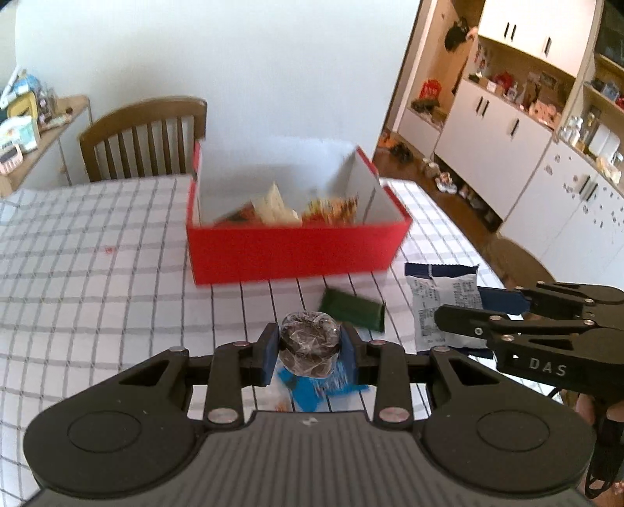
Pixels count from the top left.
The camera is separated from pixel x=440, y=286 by 8.0 inches.
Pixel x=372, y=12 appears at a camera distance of 32.3 inches.
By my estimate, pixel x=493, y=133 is 69.5 inches from the camera.
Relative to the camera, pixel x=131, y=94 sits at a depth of 32.3 inches.
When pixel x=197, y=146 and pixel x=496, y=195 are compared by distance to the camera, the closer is pixel x=197, y=146.
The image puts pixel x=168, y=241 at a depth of 15.9 inches.
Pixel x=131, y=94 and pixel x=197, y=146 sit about 31.2 inches from each other.
